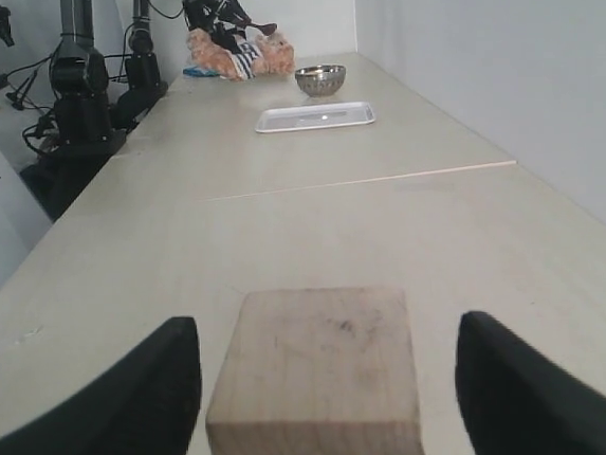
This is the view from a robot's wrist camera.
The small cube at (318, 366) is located 0.005 m from the end effector's fingertips.
